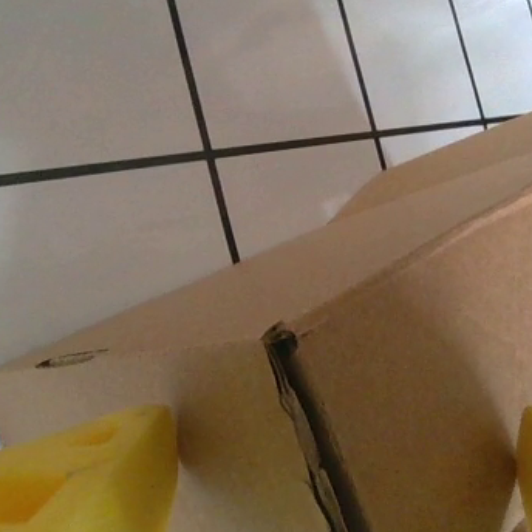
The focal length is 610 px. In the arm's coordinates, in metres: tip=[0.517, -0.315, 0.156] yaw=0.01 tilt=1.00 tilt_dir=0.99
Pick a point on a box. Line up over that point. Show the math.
Box: pixel (347, 376)
Going straight down, the gripper lands at: (345, 433)
Gap right in the picture ~ -0.012 m
Gap up in the picture ~ 0.007 m
Picture right, in the arm's axes = (cos(yaw), sin(yaw)) = (cos(0.01), sin(0.01)) = (1.000, 0.010)
Picture up, in the arm's axes = (-sin(yaw), cos(yaw)) = (-0.010, 1.000)
Move = gap right * picture right + gap up * picture up = -0.012 * (1.000, 0.010) + 0.007 * (-0.010, 1.000) = (-0.012, 0.007) m
Target = tip + move = (0.517, -0.315) + (-0.012, 0.007) = (0.505, -0.308) m
Length of the move = sqrt((-0.012)**2 + 0.007**2) = 0.014 m
Lined up before moving (within 0.02 m)? 0.014 < 0.02, so yes
